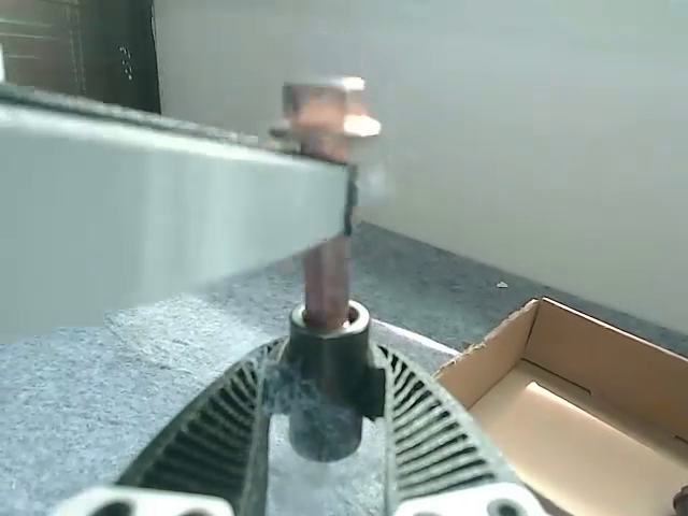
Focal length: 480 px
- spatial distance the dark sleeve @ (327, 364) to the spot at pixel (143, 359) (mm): 255
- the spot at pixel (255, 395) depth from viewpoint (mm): 102
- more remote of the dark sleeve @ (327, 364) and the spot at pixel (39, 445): spot at pixel (39, 445)
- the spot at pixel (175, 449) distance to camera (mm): 84
